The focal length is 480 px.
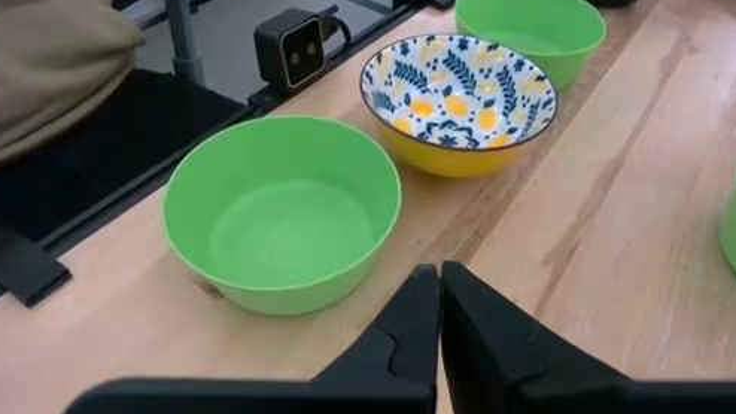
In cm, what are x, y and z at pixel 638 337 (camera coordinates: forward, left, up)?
(24.3, -13.9, -6.7)

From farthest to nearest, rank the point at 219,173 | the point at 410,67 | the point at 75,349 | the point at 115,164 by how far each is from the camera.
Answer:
the point at 115,164
the point at 410,67
the point at 219,173
the point at 75,349

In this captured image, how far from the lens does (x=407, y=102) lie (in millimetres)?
327

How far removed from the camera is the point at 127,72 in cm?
52.4

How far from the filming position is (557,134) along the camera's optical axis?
1.127ft

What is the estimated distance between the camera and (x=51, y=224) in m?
0.286

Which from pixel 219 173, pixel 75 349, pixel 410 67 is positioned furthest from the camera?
pixel 410 67

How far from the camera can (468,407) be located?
0.078 metres

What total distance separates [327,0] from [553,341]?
2104 mm

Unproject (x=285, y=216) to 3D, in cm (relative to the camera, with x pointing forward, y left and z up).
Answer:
(28.8, 4.9, -0.6)

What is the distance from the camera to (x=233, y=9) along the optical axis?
193.1 centimetres

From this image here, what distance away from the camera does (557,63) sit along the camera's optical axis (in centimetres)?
35.7

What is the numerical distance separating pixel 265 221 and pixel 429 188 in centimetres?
10.4

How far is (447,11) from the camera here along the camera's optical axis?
0.452 metres

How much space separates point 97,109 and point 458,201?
15.47 inches

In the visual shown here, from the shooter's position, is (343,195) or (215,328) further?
(343,195)

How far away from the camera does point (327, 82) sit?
0.374m

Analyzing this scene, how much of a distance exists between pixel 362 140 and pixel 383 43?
171 mm

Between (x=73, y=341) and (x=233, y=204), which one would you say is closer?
(x=73, y=341)

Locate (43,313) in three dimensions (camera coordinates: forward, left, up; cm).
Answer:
(24.9, 16.6, -5.5)

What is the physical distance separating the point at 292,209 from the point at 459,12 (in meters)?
0.228

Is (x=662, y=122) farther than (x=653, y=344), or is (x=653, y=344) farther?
(x=662, y=122)
